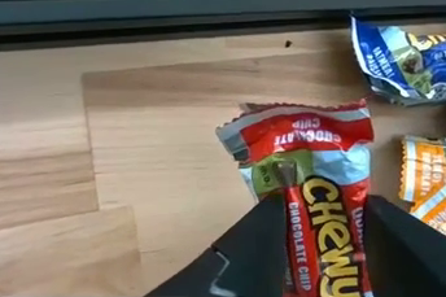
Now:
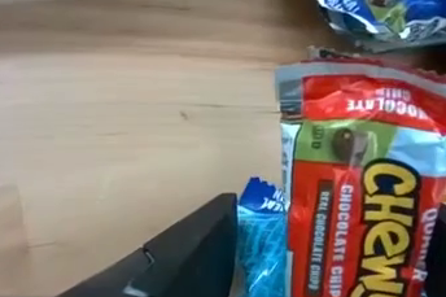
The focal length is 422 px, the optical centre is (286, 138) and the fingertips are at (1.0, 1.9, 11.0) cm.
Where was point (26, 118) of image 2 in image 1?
[141, 155]
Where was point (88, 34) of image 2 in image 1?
[185, 92]
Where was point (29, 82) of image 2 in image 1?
[143, 128]
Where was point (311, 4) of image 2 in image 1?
[356, 68]
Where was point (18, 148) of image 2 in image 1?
[135, 178]
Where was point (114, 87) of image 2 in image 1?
[203, 132]
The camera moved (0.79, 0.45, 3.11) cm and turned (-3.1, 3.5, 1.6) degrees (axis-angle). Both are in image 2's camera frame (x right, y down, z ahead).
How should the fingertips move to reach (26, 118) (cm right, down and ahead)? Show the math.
Match in image 1: (141, 155)
Lens distortion: small
With the camera's turn undone = (141, 155) rotated by (3.1, -3.5, -1.6) degrees = (112, 137)
Disparity in x = 112 - 26 = 86 px
Pixels from centre = 112 - 286 = -174 px
Depth = (focal length × move right - pixels from centre × move ahead) / disparity = (422 × 0.79 - (-174) × 3.11) / 86 = (333.38 - (-541.14)) / 86 = 874.52 / 86 = 10.2 cm
Right of the camera = (x - centre x) × depth / focal length = (26 - 286) × 10.2 / 422 = -6.3 cm
Down from the camera = (y - centre y) × depth / focal length = (118 - 138) × 10.2 / 422 = -0.5 cm
From the fingertips = (right, down, depth) - fingertips = (-6.3, -0.5, 10.2) - (1.0, 1.9, 11.0) = (-7.3, -2.4, -0.8) cm
Is that point where the fingertips would close? no
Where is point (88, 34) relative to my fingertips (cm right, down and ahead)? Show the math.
Match in image 1: (185, 92)
Lens distortion: small
With the camera's turn undone = (185, 92) rotated by (3.1, -3.5, -1.6) degrees = (155, 71)
Disparity in x = 155 - 88 = 67 px
Pixels from centre = 155 - 286 = -131 px
Depth = (focal length × move right - pixels from centre × move ahead) / disparity = (422 × 0.79 - (-131) × 3.11) / 67 = (333.38 - (-407.41)) / 67 = 740.79 / 67 = 11.1 cm
Right of the camera = (x - centre x) × depth / focal length = (88 - 286) × 11.1 / 422 = -5.2 cm
Down from the camera = (y - centre y) × depth / focal length = (34 - 138) × 11.1 / 422 = -2.7 cm
From the fingertips = (right, down, depth) - fingertips = (-5.2, -2.7, 11.1) - (1.0, 1.9, 11.0) = (-6.2, -4.6, 0.1) cm
Is that point where the fingertips would close? no
